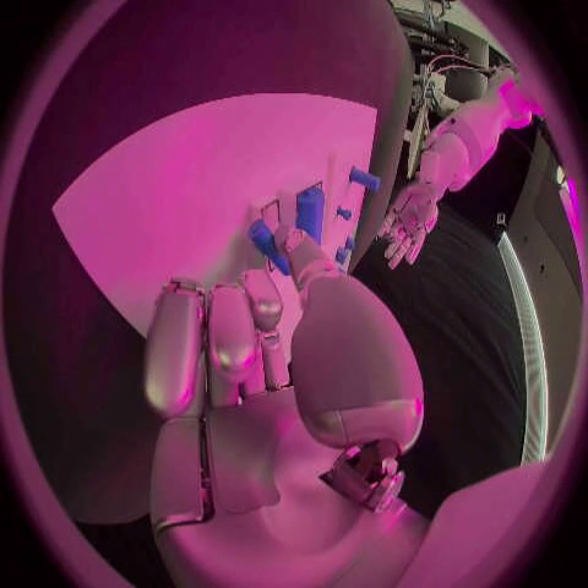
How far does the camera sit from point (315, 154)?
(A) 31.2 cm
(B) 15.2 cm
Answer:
(B) 15.2 cm
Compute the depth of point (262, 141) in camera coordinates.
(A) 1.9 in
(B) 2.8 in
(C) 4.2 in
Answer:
(C) 4.2 in
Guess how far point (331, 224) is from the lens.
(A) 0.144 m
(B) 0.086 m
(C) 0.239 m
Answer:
(C) 0.239 m
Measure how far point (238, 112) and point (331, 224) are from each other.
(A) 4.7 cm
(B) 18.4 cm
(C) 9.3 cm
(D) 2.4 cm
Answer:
(B) 18.4 cm
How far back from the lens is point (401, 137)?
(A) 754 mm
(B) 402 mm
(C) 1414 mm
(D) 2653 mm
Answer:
(B) 402 mm
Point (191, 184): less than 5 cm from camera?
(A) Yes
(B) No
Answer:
(B) No
